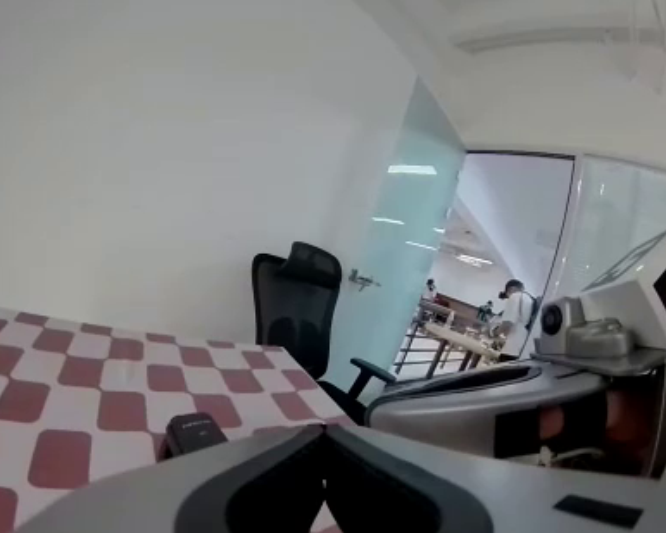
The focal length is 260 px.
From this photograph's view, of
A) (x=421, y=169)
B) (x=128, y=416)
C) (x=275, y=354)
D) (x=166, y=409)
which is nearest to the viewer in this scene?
(x=128, y=416)

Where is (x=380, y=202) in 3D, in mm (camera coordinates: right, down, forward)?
(284, -385, 1546)

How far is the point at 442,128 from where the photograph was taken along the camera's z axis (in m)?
1.783

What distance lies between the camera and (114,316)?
0.833 m

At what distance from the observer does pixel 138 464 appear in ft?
0.626

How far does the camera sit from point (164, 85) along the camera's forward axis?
0.789 meters

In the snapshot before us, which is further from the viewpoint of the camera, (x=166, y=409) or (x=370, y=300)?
(x=370, y=300)

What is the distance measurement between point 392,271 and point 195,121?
1.410 meters

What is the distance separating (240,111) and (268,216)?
482 millimetres

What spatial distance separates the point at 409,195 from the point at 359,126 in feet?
1.861

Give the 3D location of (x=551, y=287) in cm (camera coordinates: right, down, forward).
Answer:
(142.1, 10.2, 142.5)

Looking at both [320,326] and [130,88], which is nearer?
[130,88]

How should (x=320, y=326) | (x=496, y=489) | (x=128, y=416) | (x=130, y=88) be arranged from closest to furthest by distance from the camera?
1. (x=496, y=489)
2. (x=128, y=416)
3. (x=130, y=88)
4. (x=320, y=326)

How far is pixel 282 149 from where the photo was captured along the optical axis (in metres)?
1.171

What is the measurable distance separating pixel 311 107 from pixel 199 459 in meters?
1.421

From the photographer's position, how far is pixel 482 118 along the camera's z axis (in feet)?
6.488

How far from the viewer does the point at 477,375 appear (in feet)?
0.429

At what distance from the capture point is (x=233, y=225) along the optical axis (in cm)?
110.5

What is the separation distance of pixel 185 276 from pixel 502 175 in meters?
2.697

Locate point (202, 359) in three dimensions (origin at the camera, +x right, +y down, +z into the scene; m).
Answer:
(-0.264, 0.186, 0.470)

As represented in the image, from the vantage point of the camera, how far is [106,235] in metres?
0.775

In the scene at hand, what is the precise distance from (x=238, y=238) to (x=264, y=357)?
69.2 centimetres

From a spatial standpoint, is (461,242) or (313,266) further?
(461,242)
